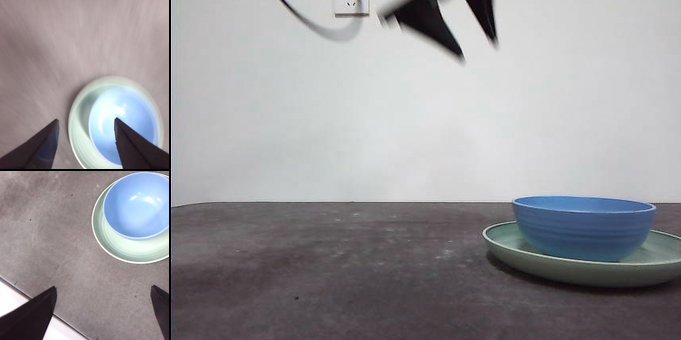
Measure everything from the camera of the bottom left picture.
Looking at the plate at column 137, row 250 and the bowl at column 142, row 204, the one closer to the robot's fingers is the plate.
